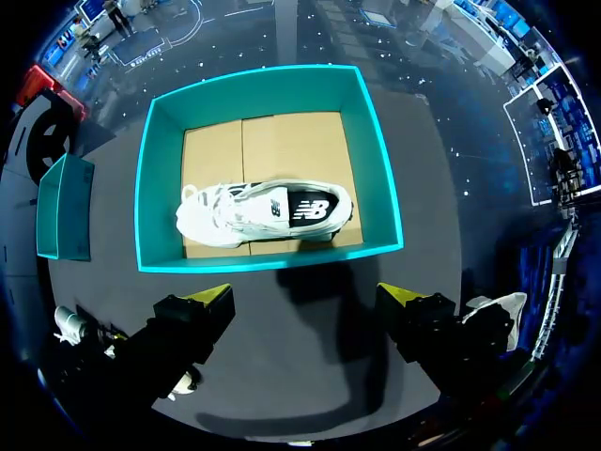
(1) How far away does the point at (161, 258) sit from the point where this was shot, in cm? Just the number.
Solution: 26.6
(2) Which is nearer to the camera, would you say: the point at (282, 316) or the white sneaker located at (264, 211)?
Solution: white sneaker located at (264, 211)
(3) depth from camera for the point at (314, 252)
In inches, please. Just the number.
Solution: 10.9
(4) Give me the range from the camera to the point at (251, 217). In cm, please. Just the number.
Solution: 25.9
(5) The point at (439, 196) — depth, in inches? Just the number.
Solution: 15.4
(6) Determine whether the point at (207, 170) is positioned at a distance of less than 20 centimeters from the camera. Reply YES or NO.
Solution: NO
